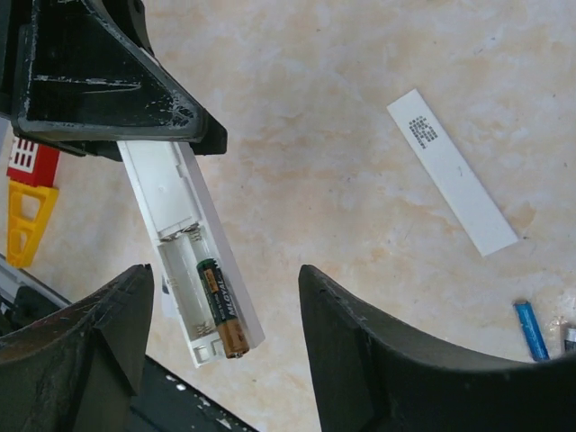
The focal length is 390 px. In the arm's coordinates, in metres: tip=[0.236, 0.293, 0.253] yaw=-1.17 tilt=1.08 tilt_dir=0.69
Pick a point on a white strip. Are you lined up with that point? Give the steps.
White strip: pixel (472, 206)
Spot straight below the gripper: (348, 273)
Error right in the picture ≈ 0.102 m
Error up in the picture ≈ 0.054 m
Picture right, in the arm's axes = (cos(yaw), sin(yaw)) = (cos(-1.17), sin(-1.17)) = (0.390, -0.921)
Picture up, in the arm's axes = (-sin(yaw), cos(yaw)) = (0.921, 0.390)
Move = error right × picture right + error up × picture up = 0.102 × (0.390, -0.921) + 0.054 × (0.921, 0.390) = (0.090, -0.073) m
Target = tip + move = (0.236, 0.293) + (0.090, -0.073) = (0.326, 0.220) m
Length of the move = √(0.090² + (-0.073)²) = 0.116 m
Lined up (within 0.02 m)? 0.116 ≥ 0.02, so no
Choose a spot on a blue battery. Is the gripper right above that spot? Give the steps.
Blue battery: pixel (523, 308)
Spot straight below the gripper: (348, 273)
Error right in the picture ≈ 0.130 m
Error up in the picture ≈ -0.026 m
Picture right, in the arm's axes = (cos(yaw), sin(yaw)) = (cos(-1.17), sin(-1.17)) = (0.390, -0.921)
Picture up, in the arm's axes = (-sin(yaw), cos(yaw)) = (0.921, 0.390)
Move = error right × picture right + error up × picture up = 0.130 × (0.390, -0.921) + (-0.026) × (0.921, 0.390) = (0.027, -0.130) m
Target = tip + move = (0.236, 0.293) + (0.027, -0.130) = (0.263, 0.163) m
Length of the move = √(0.027² + (-0.130)²) = 0.133 m
Lined up (within 0.02 m)? 0.133 ≥ 0.02, so no
